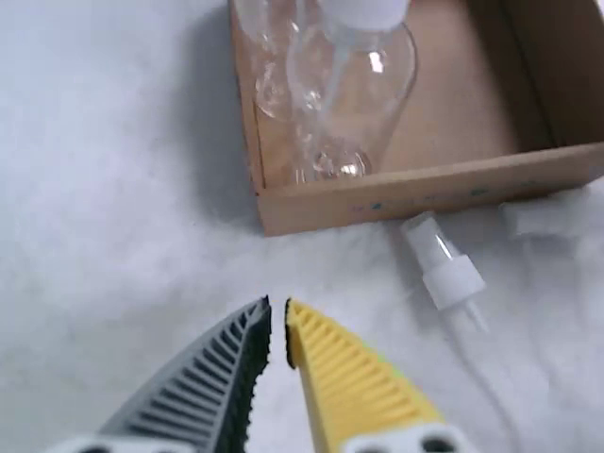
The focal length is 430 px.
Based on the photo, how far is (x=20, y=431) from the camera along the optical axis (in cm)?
17.4

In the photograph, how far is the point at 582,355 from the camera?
198mm

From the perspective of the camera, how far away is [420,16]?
23.7 centimetres

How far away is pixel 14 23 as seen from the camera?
0.750 feet

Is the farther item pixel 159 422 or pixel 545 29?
pixel 545 29

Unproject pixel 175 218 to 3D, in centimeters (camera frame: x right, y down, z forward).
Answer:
(-6.2, -0.4, 20.5)

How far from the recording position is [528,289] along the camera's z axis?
0.205 meters

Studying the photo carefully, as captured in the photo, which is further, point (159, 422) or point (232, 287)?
point (232, 287)

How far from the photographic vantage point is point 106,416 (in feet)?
0.588

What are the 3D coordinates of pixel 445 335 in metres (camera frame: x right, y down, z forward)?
(0.066, 0.050, 0.196)

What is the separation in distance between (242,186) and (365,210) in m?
0.064

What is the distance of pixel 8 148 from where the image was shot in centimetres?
20.9

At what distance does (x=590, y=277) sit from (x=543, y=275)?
0.078 ft

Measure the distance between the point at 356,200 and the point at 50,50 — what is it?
0.603 feet

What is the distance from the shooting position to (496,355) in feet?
0.640

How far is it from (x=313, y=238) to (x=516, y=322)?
103mm

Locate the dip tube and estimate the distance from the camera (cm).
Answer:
(474,316), 19.9 cm
